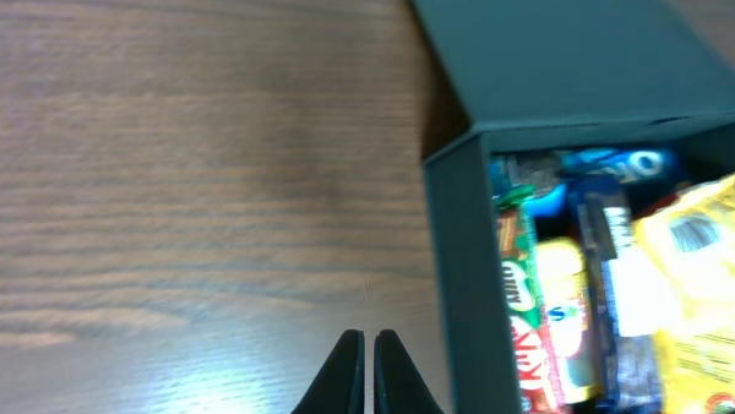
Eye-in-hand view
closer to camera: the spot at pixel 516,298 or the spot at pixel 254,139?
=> the spot at pixel 516,298
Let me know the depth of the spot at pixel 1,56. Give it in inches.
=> 9.1 inches
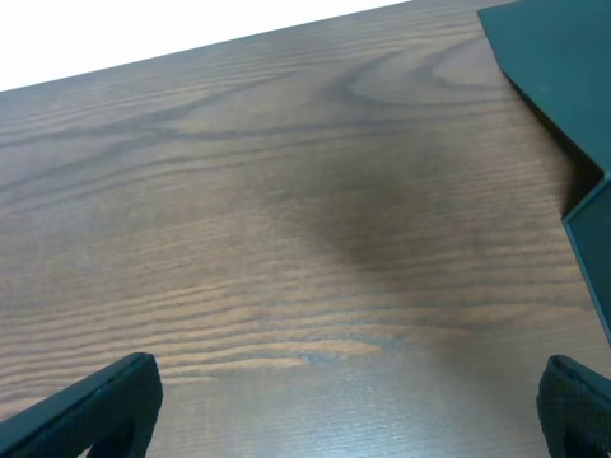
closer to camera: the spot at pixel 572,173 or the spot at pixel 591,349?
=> the spot at pixel 591,349
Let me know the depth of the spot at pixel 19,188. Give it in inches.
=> 17.8 inches
